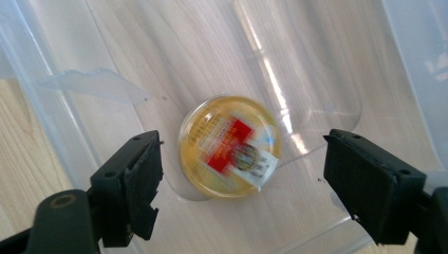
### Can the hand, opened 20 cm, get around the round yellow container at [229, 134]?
yes

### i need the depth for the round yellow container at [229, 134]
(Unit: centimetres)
Around 16.6 cm.

